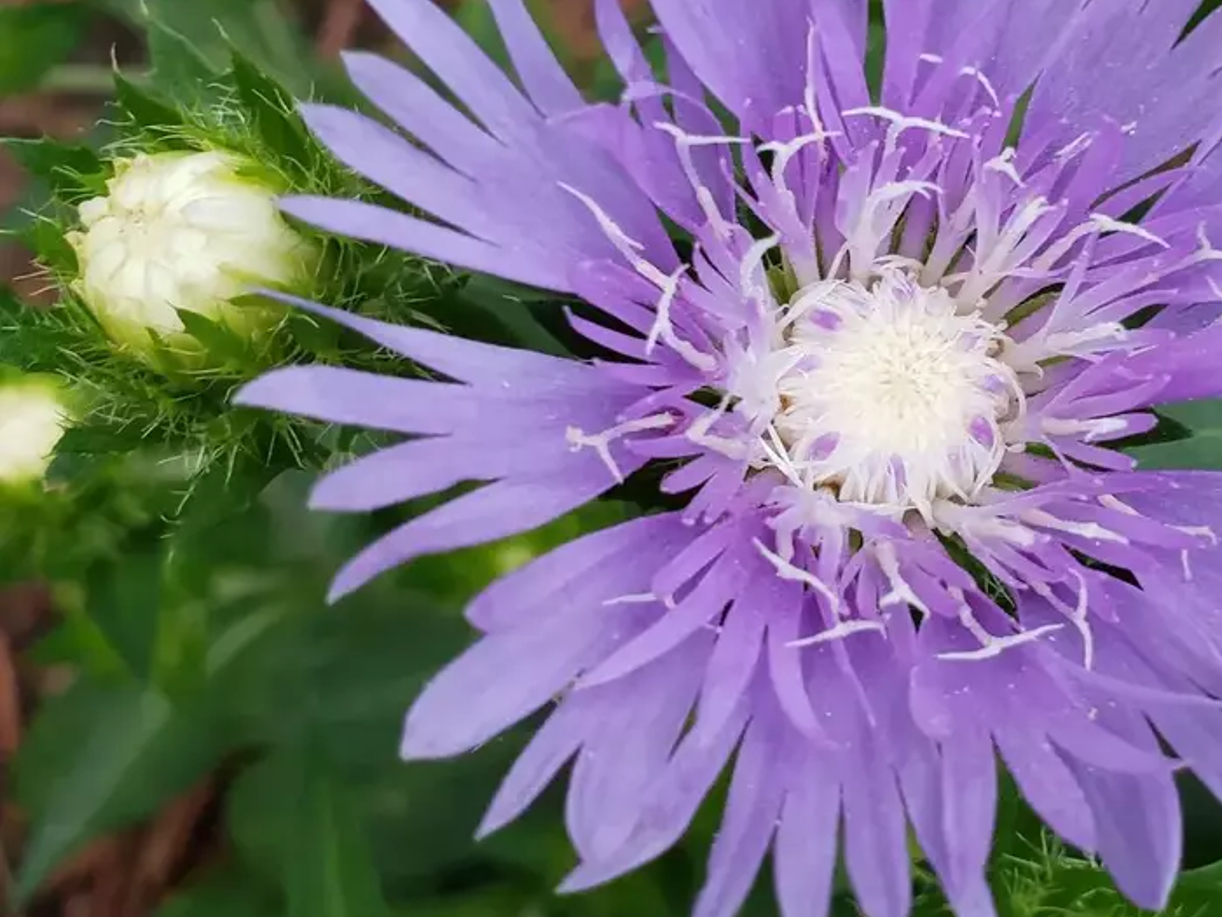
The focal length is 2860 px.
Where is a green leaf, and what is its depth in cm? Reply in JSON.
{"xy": [332, 882], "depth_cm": 20.9}
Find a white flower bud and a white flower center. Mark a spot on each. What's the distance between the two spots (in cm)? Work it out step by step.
White flower bud: pixel (182, 252), depth ≈ 17.6 cm
White flower center: pixel (892, 393), depth ≈ 18.8 cm
Gap in the image plane ≈ 4.5 cm
Depth gap = 18.8 − 17.6 = 1.2 cm
Total distance = √(gap in the image plane² + depth gap²) = √(4.5² + 1.2²) = 4.7 cm
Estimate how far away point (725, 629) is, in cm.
17.2
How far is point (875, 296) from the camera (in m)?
0.19
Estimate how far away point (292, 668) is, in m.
0.24
